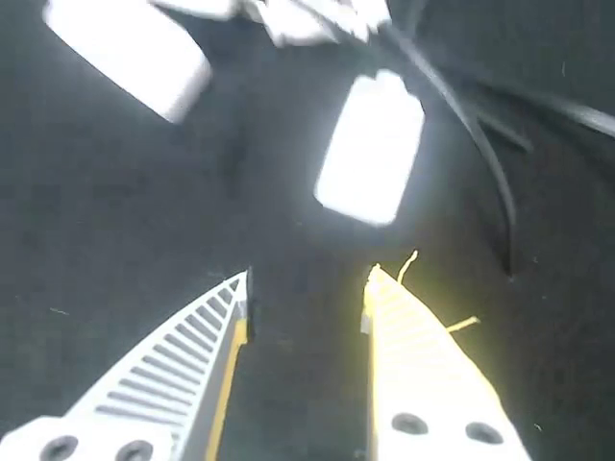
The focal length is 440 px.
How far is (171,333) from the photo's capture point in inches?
3.86

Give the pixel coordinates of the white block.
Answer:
[370, 150]

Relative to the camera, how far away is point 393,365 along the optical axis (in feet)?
0.289

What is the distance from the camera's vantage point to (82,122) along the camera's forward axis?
18.4 centimetres

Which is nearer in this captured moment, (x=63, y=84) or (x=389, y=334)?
(x=389, y=334)

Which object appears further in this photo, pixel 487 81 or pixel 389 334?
pixel 487 81

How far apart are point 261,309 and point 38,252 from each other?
0.316 feet

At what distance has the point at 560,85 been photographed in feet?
0.621

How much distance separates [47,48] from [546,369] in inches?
9.93

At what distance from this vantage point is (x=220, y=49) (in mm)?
184

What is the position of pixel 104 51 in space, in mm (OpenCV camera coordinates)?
(-75, -67, 171)

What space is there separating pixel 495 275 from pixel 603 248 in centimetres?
4.9

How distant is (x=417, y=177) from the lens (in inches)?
7.25

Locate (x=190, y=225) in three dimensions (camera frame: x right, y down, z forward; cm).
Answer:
(-4.4, 0.0, 18.2)

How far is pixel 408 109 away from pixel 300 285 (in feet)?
0.285

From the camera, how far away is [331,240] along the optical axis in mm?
184

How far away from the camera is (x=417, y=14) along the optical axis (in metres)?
0.190
